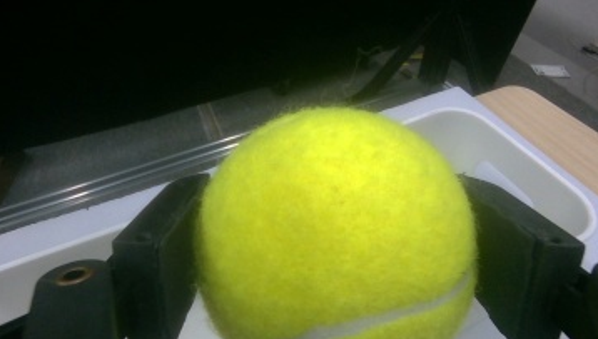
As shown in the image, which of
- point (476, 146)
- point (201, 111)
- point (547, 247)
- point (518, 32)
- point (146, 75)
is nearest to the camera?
point (547, 247)

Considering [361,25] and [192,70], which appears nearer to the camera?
[192,70]

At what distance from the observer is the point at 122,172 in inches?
46.89

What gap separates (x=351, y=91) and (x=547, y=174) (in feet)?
4.477

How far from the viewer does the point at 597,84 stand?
1.514m

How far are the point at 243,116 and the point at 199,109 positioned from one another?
0.582 feet

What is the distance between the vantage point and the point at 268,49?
45.08 inches

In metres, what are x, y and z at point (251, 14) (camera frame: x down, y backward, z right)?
(-0.438, -1.023, -0.134)

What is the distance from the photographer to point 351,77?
1.557 metres

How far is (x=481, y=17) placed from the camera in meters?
1.213

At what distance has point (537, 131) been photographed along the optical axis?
0.373 meters

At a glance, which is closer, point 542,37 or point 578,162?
point 578,162

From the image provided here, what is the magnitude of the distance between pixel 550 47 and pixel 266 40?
4.735ft

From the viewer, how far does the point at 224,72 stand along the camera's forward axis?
1.143 metres

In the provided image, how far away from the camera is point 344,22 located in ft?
3.906

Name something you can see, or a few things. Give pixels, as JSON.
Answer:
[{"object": "yellow tennis ball", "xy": [336, 241]}]

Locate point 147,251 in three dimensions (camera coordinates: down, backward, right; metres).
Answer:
(0.015, -0.064, -0.027)

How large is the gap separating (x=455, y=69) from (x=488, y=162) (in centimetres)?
144.6
